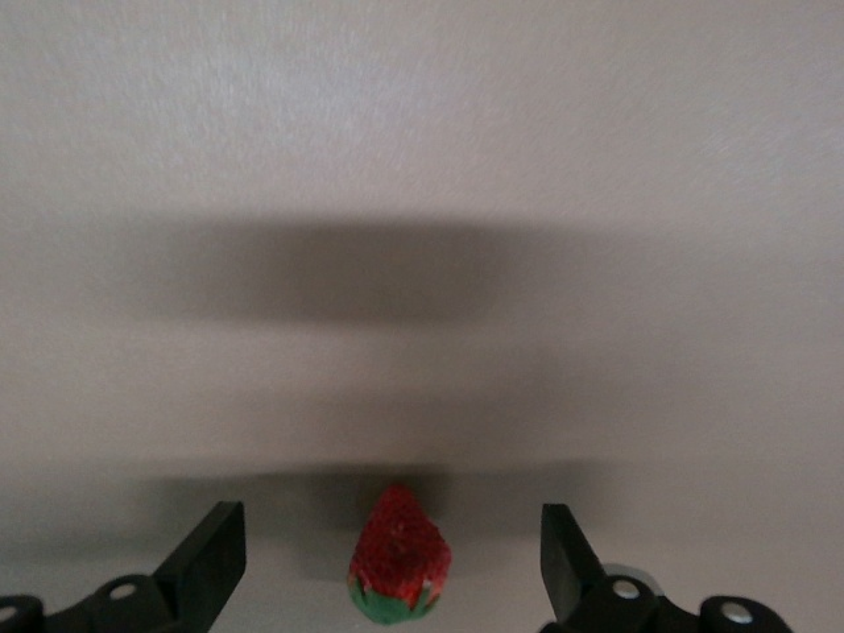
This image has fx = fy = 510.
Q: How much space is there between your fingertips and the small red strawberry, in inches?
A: 0.8 inches
